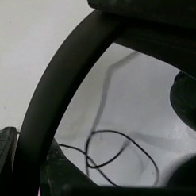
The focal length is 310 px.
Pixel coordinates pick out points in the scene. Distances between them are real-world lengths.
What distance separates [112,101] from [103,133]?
4.4 cm

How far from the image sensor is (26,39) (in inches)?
15.69

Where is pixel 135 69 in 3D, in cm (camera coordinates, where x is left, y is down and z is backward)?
(-4.7, -3.7, -42.6)

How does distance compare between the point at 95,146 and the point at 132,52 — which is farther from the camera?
the point at 132,52

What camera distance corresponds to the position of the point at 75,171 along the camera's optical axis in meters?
0.093

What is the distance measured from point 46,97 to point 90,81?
30.4cm

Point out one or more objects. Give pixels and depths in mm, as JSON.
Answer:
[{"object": "headband", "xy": [52, 78], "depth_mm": 110}]

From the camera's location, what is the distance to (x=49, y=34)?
40.6cm

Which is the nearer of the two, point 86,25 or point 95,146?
point 86,25

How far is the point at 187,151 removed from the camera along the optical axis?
0.426 metres

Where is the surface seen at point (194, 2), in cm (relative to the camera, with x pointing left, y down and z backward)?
(-2.4, -2.4, -8.6)

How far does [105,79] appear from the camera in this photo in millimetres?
415

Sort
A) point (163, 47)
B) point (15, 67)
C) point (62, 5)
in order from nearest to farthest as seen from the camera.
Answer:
point (163, 47) < point (15, 67) < point (62, 5)

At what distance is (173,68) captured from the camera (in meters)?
0.437

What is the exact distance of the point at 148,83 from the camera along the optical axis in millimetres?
427

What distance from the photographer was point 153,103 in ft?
1.394
